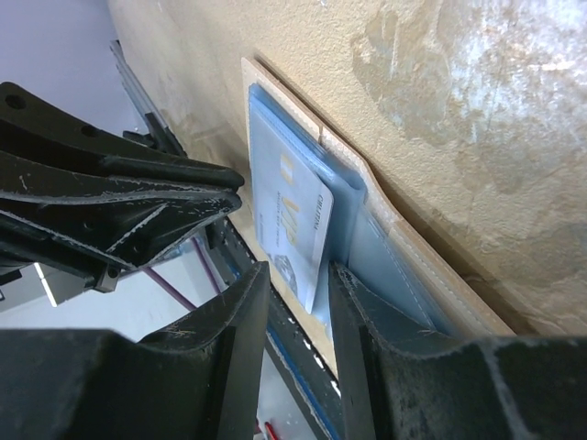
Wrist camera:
Of point column 214, row 193 and point column 140, row 92, the one farther from the camera is point column 140, row 92.
Of point column 282, row 415 and the pale silver credit card at column 293, row 220, the one farther from the camera is point column 282, row 415.
Of point column 176, row 62 and point column 523, row 186, the one farther from the camera is point column 176, row 62.
Of point column 413, row 277 and point column 188, row 57, the one farther from the camera is point column 188, row 57.
The direct distance between the pale silver credit card at column 293, row 220 and point column 282, row 415 works out to 338 mm.
